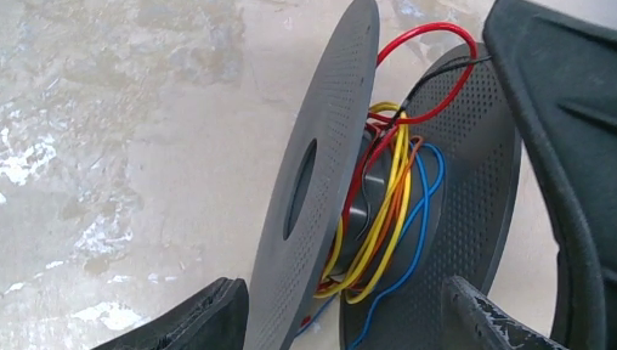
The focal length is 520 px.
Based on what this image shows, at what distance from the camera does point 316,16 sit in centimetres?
41.0

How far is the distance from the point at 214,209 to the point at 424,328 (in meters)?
0.181

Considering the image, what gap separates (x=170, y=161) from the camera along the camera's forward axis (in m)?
0.361

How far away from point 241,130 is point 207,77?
0.044m

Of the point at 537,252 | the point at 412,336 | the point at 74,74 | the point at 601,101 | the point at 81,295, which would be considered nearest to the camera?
the point at 601,101

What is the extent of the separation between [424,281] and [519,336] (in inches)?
5.73

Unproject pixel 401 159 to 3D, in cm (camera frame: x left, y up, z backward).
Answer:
(-4.3, 0.7, -23.8)

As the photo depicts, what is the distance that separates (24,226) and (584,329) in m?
0.317

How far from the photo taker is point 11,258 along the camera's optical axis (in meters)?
0.327

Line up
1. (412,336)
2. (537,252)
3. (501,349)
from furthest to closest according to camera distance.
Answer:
(537,252)
(412,336)
(501,349)

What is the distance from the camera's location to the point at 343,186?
0.173 m

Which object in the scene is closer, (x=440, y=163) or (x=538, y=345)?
(x=538, y=345)

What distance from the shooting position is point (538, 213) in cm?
41.6

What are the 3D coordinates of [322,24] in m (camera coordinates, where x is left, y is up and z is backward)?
(-0.012, 0.115, -0.409)

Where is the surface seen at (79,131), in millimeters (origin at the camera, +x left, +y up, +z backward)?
(144, 27, -353)

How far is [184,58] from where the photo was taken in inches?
14.94

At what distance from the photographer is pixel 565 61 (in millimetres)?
144

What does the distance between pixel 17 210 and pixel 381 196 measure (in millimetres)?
230

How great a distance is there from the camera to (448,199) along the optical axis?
0.238 metres

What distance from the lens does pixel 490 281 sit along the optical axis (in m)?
0.187

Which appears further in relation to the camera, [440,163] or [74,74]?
[74,74]

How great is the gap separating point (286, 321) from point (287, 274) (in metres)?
0.024

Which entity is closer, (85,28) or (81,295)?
(81,295)
